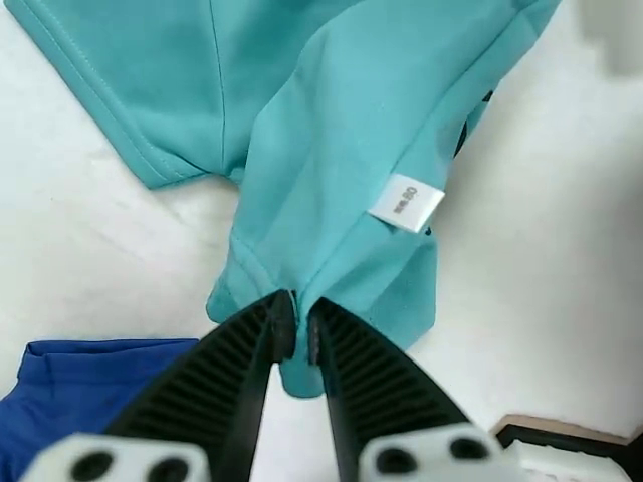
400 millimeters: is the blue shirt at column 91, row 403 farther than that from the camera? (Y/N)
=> N
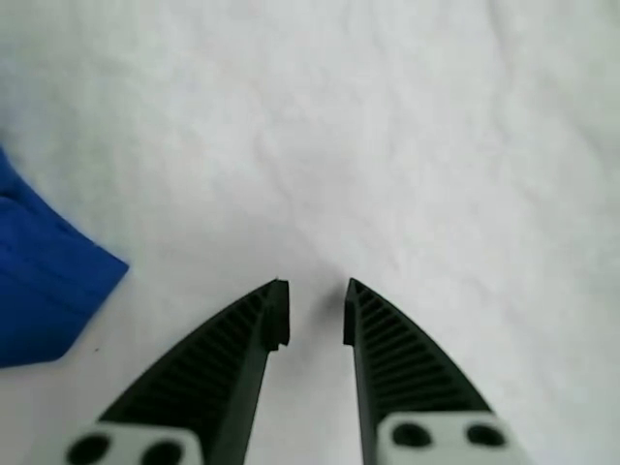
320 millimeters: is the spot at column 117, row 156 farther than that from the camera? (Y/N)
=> N
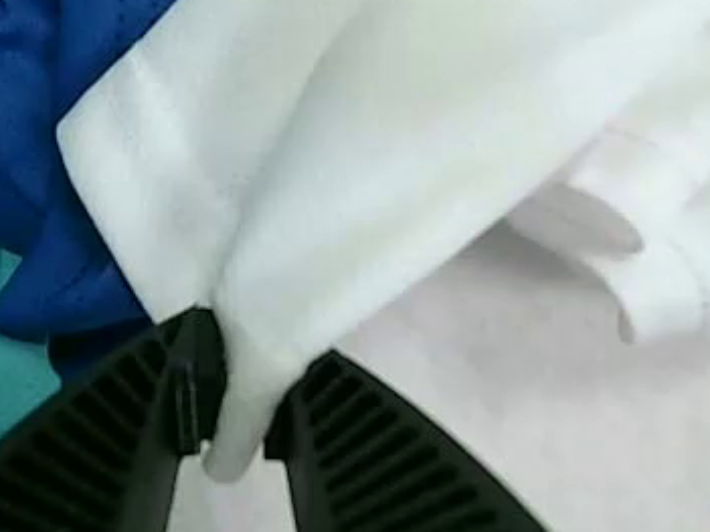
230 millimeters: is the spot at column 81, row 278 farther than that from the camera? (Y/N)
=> N
